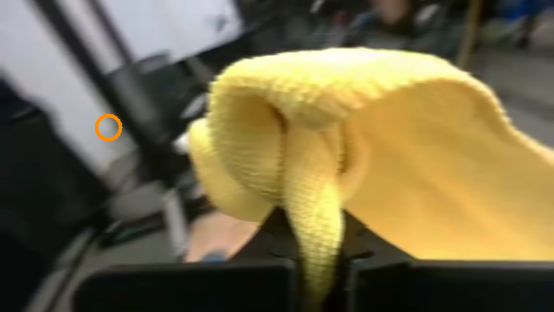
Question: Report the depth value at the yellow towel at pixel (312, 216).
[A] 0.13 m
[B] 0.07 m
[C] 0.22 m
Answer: B

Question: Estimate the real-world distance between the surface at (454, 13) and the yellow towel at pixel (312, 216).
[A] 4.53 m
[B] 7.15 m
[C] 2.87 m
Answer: C

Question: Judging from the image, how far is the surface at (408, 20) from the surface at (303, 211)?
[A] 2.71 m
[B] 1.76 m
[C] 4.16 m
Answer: A

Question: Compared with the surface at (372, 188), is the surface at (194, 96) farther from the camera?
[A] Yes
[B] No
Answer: A

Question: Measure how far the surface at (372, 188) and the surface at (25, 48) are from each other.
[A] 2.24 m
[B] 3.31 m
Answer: B

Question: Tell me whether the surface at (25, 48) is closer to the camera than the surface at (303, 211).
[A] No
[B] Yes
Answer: A

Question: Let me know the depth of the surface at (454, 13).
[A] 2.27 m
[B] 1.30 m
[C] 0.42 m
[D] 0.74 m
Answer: A

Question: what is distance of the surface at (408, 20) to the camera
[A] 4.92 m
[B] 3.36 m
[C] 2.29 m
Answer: C

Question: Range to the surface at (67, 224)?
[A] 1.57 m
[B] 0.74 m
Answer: B

